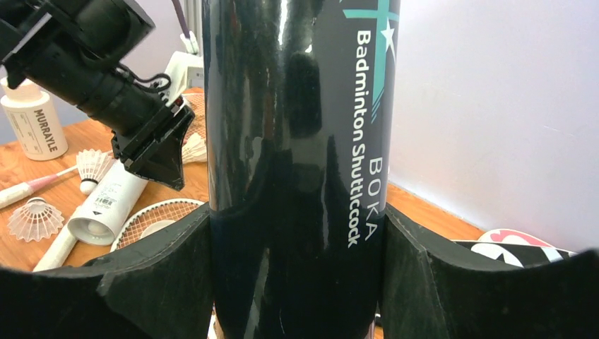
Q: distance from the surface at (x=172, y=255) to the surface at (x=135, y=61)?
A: about 90.1 centimeters
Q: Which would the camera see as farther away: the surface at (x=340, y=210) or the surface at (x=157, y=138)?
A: the surface at (x=157, y=138)
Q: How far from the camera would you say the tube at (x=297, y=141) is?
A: about 8.4 centimeters
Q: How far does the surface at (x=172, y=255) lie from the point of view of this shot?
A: about 8.7 centimeters
